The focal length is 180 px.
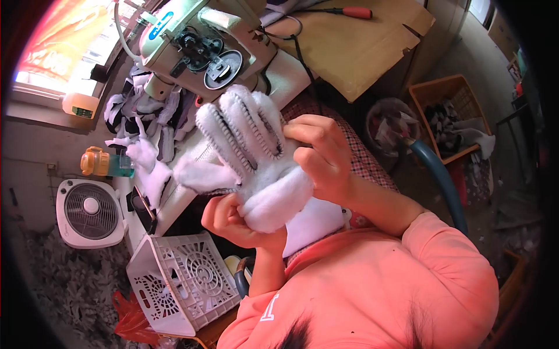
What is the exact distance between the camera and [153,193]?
0.392 metres

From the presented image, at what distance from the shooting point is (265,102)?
184 mm

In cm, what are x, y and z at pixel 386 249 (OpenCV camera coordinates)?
(15.9, 11.4, 20.5)

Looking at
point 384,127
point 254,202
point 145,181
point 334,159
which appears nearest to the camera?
point 334,159

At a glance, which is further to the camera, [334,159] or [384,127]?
[384,127]

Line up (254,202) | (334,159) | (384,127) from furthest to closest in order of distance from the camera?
(384,127), (254,202), (334,159)

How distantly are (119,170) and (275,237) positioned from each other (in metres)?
0.670

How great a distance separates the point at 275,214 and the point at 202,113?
0.436 ft

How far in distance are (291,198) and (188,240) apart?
54.1cm

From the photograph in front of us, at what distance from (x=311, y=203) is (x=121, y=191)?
2.718ft

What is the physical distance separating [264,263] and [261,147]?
20.4 cm

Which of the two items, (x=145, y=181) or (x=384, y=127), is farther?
(x=384, y=127)

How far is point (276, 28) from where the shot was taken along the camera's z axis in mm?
320

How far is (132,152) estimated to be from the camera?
37.5 centimetres

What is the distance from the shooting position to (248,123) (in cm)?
17.0

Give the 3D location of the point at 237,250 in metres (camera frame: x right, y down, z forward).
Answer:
(-0.145, 0.296, 0.610)

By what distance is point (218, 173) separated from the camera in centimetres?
19.8

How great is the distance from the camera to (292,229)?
0.383m

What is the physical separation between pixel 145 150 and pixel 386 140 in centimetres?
87.7

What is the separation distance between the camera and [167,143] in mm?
383

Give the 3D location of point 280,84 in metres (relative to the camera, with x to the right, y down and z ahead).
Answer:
(0.008, -0.167, 0.317)

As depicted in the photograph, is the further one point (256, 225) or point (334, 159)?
point (256, 225)

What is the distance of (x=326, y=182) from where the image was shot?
17.3 cm
